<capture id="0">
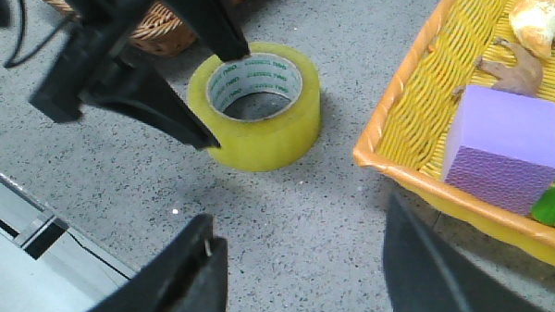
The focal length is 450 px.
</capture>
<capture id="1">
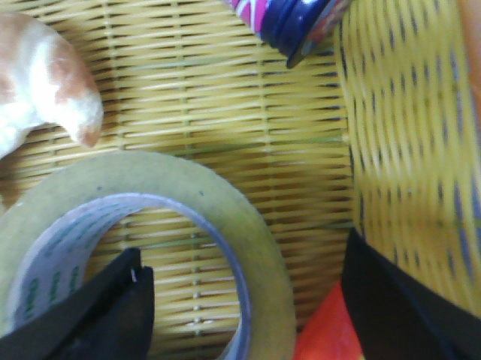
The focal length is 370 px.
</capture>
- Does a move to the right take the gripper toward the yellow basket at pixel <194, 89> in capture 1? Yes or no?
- no
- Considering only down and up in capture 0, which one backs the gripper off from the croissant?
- down
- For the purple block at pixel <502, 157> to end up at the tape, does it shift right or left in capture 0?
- left
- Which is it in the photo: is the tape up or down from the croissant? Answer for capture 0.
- down
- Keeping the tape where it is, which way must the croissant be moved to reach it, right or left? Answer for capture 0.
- left
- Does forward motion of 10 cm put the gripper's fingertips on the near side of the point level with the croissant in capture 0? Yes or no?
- yes
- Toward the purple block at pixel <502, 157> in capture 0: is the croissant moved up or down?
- down
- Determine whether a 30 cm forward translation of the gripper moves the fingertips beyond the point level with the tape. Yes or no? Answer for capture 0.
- yes
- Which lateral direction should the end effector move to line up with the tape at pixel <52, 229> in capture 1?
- left
